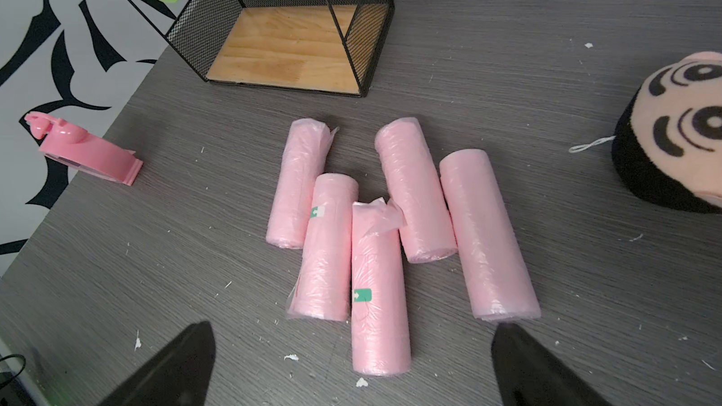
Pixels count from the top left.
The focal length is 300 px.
gripper line-up move for the plush doll ... 0.234 m right, 0.015 m up
